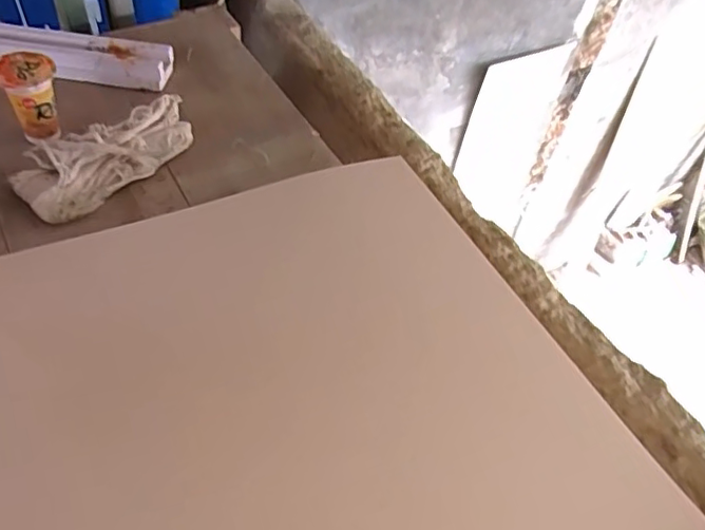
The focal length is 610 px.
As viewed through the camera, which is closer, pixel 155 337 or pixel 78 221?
pixel 155 337

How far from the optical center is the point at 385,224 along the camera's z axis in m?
0.720

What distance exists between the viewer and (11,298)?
550 millimetres

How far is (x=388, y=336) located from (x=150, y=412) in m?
0.279

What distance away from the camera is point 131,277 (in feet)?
1.927

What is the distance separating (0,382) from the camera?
1.699ft

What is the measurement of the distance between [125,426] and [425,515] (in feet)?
0.984

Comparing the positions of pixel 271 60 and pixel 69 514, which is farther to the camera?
pixel 271 60

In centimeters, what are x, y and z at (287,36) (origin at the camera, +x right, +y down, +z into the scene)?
(-15.1, -52.7, 140.0)

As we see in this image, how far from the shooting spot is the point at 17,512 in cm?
50.4

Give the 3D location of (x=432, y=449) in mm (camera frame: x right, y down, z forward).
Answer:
(84, 194, 640)

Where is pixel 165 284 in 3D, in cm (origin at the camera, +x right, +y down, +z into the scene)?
(-18.7, 2.0, 59.5)

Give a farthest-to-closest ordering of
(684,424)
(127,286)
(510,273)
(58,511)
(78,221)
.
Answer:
(510,273) > (684,424) > (78,221) > (127,286) > (58,511)

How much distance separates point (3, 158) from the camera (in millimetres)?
722

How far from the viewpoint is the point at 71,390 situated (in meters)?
0.534

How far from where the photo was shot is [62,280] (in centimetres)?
57.0

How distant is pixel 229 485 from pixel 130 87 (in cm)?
56.6

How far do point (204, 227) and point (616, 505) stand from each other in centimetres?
47.9

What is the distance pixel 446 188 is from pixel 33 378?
77.6 cm

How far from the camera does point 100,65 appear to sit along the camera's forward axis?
836mm

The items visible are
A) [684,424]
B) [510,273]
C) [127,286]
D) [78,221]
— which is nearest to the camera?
[127,286]

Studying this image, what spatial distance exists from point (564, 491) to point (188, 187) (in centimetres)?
53.5

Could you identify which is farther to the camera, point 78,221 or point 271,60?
point 271,60
